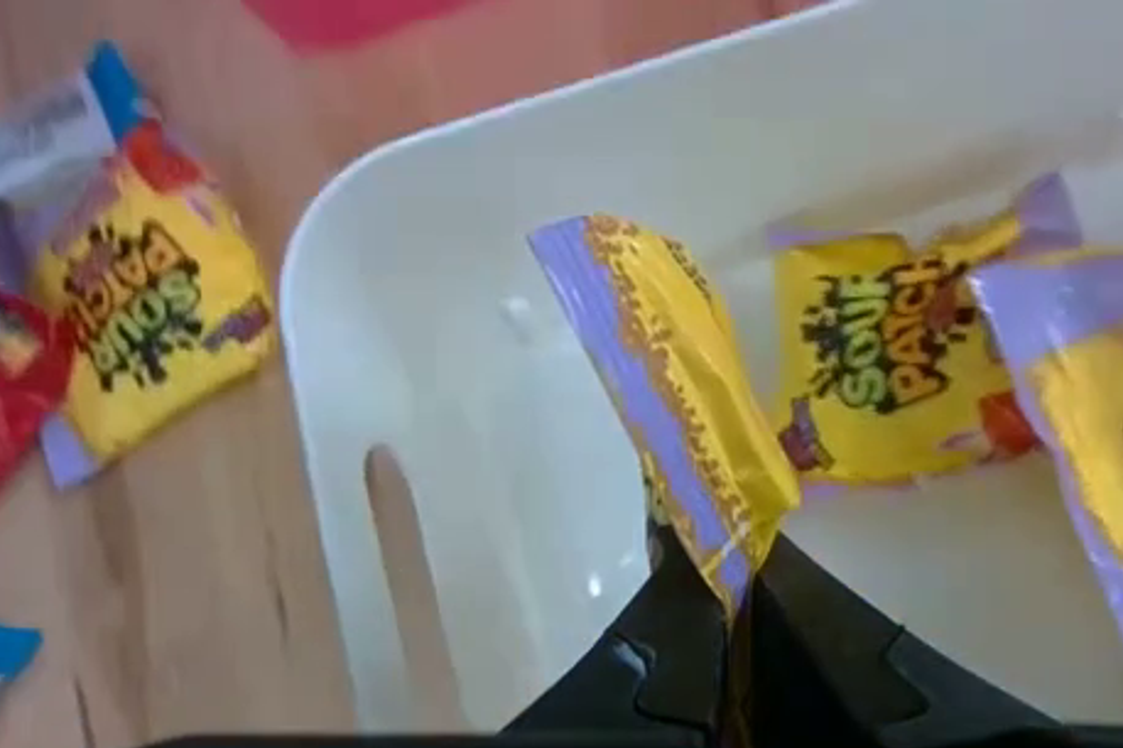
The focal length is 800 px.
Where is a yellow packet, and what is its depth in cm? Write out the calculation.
Position in the image: (145, 261)
Endpoints: (79, 203), (201, 396)
Apparent size = √((201 − 79)² + (396 − 203)²) = 228 px
True size ≈ 5.9 cm
Depth = focal length × true size ÷ apparent size = 800 × 5.9 ÷ 228 = 20.7 cm
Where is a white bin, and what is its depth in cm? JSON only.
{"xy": [864, 111], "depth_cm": 14.7}
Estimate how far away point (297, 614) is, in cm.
19.5
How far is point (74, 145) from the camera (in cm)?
21.2
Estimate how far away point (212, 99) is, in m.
0.224
